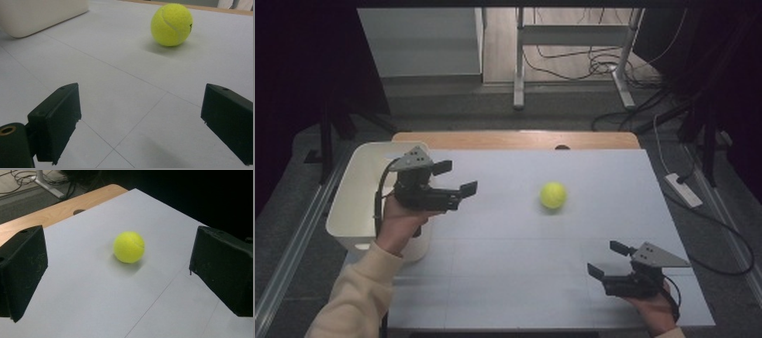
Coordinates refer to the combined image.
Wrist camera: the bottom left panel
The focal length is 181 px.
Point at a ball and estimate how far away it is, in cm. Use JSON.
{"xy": [129, 247], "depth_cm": 35.3}
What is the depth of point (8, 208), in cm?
159.8
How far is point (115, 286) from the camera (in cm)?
34.7
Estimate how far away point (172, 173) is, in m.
1.165
